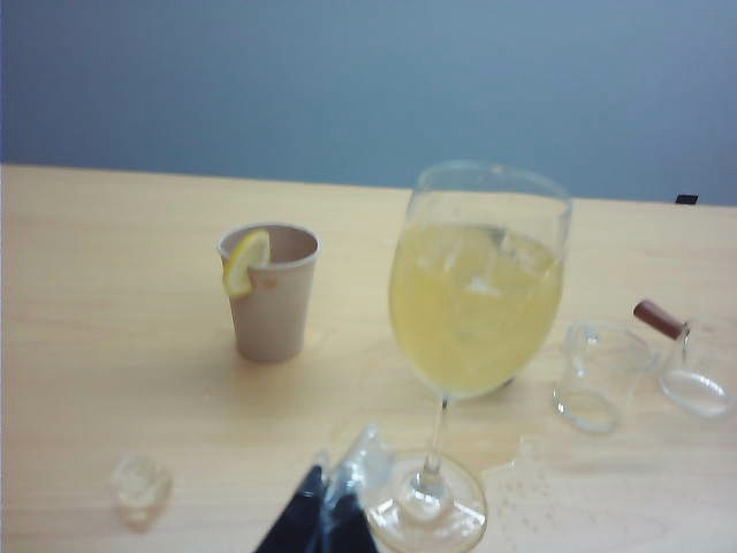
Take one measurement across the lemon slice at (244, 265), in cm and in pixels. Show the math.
Actual size ≈ 4.8 cm
Endpoints: (227, 293), (265, 232)
Size in the image = √((265 − 227)² + (293 − 232)²) = 72 px
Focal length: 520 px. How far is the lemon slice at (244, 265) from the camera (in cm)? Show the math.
Depth = focal length × actual size / size in the image = 520 × 4.8 / 72 = 34.7 cm
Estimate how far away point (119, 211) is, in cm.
63.1
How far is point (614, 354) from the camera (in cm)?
47.5
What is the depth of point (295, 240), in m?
0.422
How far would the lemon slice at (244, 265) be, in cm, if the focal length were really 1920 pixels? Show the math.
Depth = focal length × actual size / size in the image = 1920 × 4.8 / 72 = 128.0 cm
